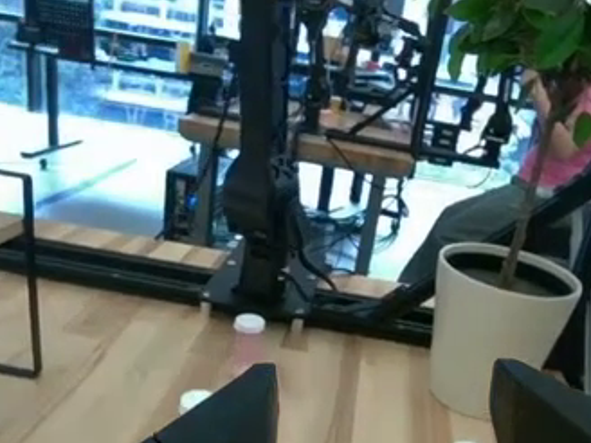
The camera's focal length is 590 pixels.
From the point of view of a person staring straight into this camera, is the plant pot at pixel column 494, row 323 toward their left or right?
Left

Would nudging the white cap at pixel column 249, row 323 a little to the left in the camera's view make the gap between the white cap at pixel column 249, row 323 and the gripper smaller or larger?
Larger

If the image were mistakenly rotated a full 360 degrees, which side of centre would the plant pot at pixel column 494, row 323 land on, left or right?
Right

